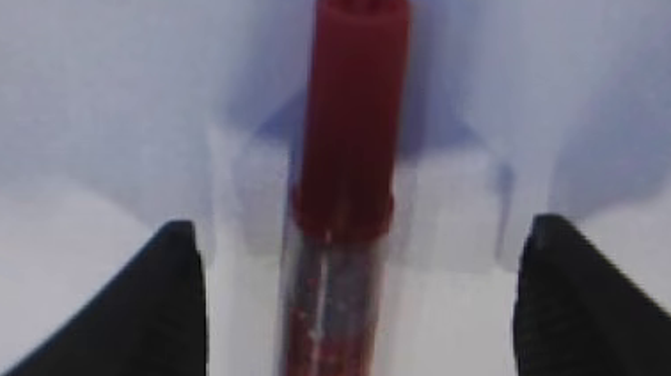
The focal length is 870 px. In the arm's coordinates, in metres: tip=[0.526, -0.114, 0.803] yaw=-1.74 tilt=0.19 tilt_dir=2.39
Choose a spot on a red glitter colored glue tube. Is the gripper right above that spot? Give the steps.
Red glitter colored glue tube: at (339, 274)
Going straight down, the gripper lands at: (356, 244)
Gap right in the picture ≈ -0.002 m
Gap up in the picture ≈ 0.001 m
Picture right, in the arm's axes = (cos(yaw), sin(yaw)) = (cos(-1.74), sin(-1.74)) = (-0.168, -0.986)
Picture up, in the arm's axes = (-sin(yaw), cos(yaw)) = (0.986, -0.168)
Move = gap right · picture right + gap up · picture up = -0.002 · (-0.168, -0.986) + 0.001 · (0.986, -0.168) = (0.001, 0.002) m
Target = tip + move = (0.526, -0.114) + (0.001, 0.002) = (0.527, -0.112) m
Length of the move = √(0.001² + 0.002²) = 0.002 m
Lined up (within 0.02 m)? 0.002 < 0.02, so yes
